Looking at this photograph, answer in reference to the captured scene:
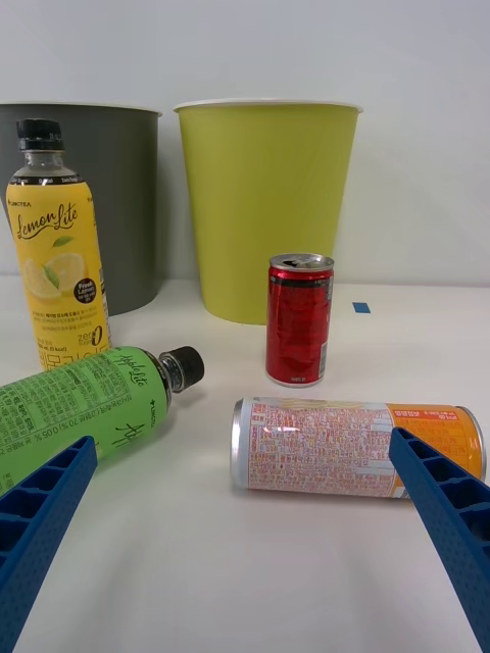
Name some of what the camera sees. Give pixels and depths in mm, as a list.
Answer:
- yellow bottle [56, 264]: 308 mm

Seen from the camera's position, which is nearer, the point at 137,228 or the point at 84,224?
the point at 84,224

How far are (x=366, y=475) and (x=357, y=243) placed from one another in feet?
1.450

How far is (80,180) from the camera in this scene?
309mm

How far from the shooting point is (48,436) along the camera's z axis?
0.692ft

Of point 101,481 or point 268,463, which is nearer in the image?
point 268,463

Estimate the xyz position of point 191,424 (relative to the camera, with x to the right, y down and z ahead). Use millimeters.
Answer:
(-38, 72, 295)

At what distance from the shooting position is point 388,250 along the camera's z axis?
1.942 ft

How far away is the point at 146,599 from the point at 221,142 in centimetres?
36.5

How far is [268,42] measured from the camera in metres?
0.488

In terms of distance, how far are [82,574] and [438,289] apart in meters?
0.570

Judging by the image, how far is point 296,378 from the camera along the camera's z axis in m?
0.336

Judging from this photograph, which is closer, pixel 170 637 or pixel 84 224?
pixel 170 637

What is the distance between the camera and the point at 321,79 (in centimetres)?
50.2

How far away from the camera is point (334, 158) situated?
40.6cm

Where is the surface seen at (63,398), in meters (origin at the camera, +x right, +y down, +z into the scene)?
(-0.101, 0.040, 0.224)

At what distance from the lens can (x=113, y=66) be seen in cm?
51.0

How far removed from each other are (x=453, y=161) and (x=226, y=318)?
0.376 metres
